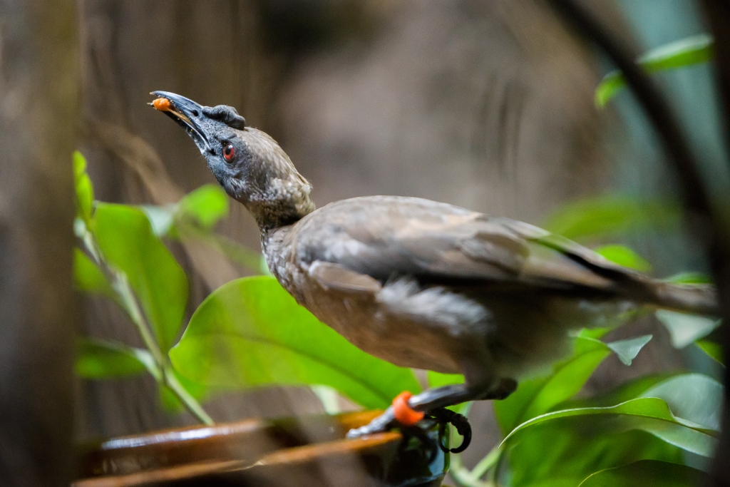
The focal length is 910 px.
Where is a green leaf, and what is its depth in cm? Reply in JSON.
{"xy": [277, 346], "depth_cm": 45.5}
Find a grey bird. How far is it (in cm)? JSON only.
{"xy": [423, 271], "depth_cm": 38.8}
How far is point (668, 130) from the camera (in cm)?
24.5
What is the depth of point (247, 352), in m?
0.44
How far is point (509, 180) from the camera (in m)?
0.48
